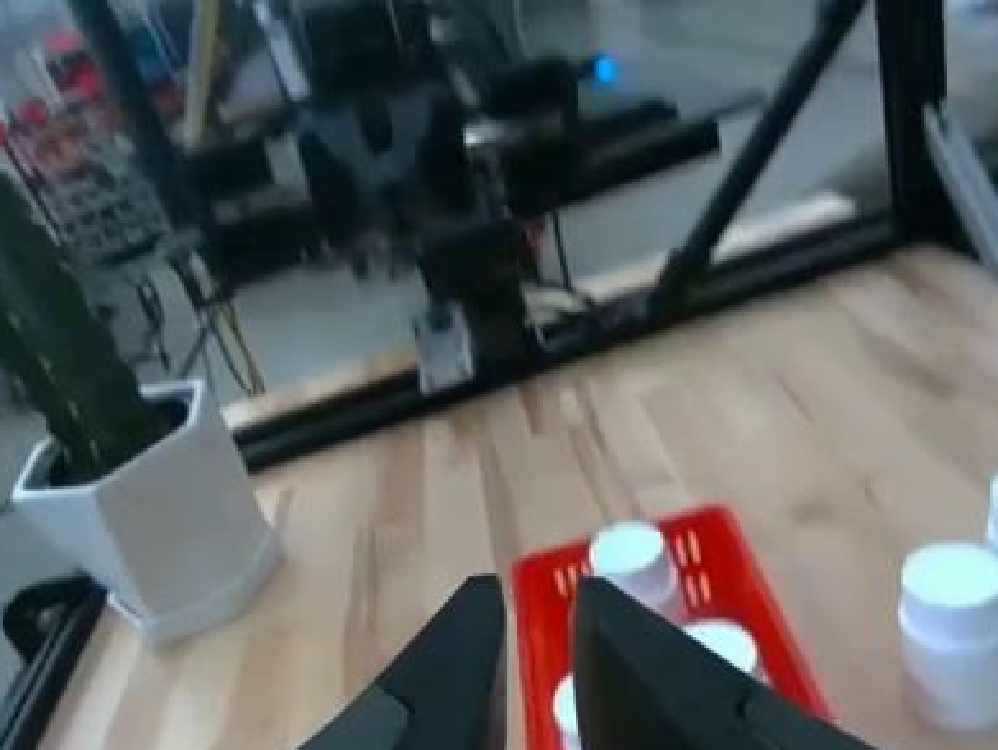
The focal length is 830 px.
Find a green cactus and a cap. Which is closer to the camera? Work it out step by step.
Green cactus: pixel (3, 272), depth ≈ 48.4 cm
Cap: pixel (953, 577), depth ≈ 31.3 cm
Depths: 31.3 < 48.4
Closer: cap
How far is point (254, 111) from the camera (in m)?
0.37
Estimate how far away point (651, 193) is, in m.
1.02
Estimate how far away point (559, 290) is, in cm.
73.7
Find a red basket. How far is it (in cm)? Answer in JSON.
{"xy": [725, 590], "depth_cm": 41.0}
